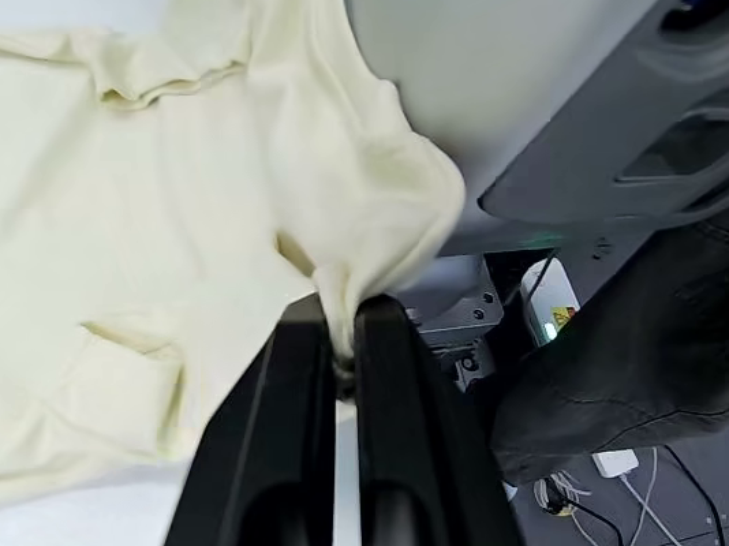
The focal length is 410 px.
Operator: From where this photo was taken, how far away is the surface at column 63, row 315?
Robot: The camera is 7.4 in from the surface at column 63, row 315.
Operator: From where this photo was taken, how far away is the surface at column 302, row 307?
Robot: The camera is 3.1 in from the surface at column 302, row 307.
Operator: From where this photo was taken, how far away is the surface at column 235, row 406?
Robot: The camera is 2.5 in from the surface at column 235, row 406.
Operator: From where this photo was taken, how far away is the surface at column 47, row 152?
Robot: The camera is 8.7 in from the surface at column 47, row 152.
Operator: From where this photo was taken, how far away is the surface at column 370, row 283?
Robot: The camera is 3.3 in from the surface at column 370, row 283.
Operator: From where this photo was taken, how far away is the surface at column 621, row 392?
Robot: The camera is 13.1 in from the surface at column 621, row 392.
